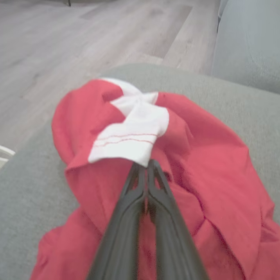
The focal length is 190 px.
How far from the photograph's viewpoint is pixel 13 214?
0.154m

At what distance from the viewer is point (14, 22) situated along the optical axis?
127.1 centimetres

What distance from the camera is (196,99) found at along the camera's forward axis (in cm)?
25.7

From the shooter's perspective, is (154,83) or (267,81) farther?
(267,81)

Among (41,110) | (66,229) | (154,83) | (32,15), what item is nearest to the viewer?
(66,229)

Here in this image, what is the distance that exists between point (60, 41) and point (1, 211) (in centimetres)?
122.8

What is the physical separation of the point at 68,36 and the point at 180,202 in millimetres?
1355

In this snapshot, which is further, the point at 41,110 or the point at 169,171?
the point at 41,110

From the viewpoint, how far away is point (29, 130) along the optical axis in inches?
26.66

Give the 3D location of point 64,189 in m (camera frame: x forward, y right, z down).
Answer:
(0.166, -0.066, 0.043)

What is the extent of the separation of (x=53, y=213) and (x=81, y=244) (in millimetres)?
61

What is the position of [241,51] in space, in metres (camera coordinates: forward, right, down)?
(0.503, 0.268, -0.234)

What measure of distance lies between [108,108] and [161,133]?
4.0 centimetres

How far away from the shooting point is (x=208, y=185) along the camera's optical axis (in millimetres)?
127

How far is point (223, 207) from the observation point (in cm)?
11.6

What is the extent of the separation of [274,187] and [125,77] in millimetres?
238

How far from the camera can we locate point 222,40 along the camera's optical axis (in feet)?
2.688

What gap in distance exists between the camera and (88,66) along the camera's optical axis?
3.230 ft

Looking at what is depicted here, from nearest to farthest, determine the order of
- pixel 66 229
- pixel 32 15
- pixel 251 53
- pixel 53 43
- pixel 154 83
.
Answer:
pixel 66 229
pixel 154 83
pixel 251 53
pixel 53 43
pixel 32 15

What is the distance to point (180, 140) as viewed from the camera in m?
0.135

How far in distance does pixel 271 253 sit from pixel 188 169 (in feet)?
0.232

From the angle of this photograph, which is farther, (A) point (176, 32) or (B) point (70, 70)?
(A) point (176, 32)

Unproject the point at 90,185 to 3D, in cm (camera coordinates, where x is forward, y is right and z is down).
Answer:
(10.9, -2.8, 2.6)
